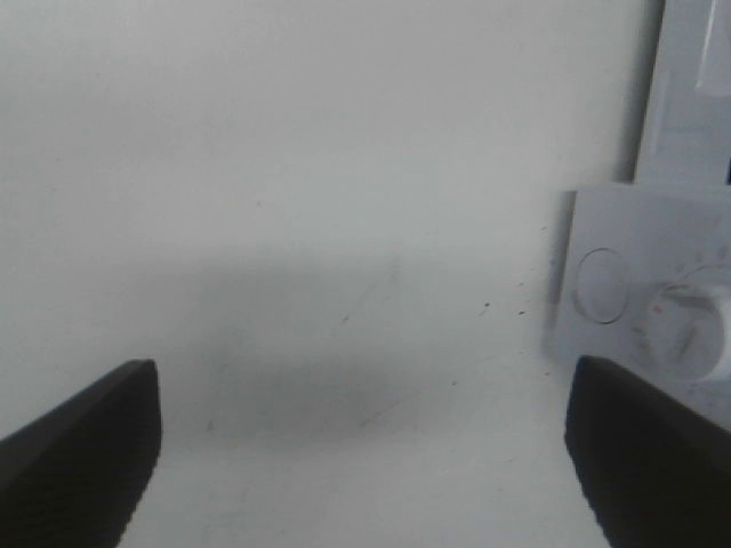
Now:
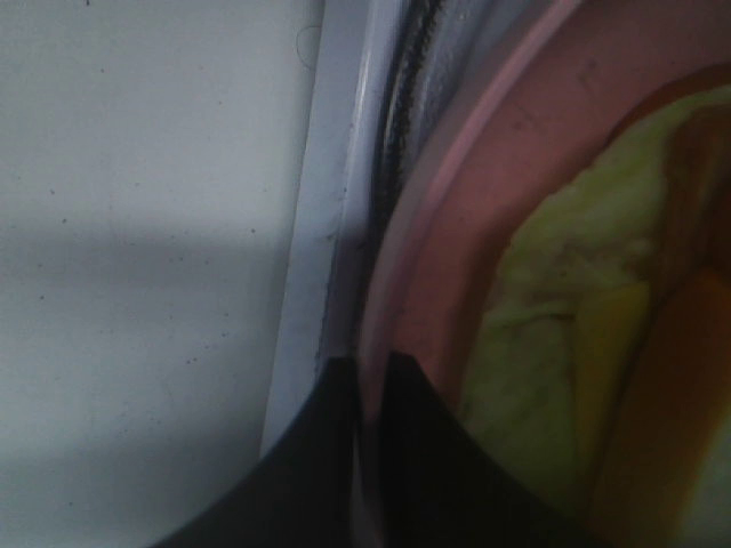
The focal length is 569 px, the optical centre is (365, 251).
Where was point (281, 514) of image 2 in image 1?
on the gripper
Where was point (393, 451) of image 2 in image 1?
on the gripper
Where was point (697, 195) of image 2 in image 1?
out of view
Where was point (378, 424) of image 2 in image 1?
on the gripper
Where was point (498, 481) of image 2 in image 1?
on the gripper
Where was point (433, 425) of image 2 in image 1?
on the gripper
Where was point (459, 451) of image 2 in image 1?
on the gripper
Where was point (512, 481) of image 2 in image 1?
on the gripper
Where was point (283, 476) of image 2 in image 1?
on the gripper
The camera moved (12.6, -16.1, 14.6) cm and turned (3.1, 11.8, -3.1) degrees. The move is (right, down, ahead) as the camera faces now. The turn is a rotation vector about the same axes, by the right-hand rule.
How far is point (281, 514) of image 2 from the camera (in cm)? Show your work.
In image 1: it moves with the camera, so can't triangulate
Depth by eye ≈ 6.5 cm
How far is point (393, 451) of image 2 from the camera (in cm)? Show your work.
In image 1: it moves with the camera, so can't triangulate
Depth by eye ≈ 9.2 cm
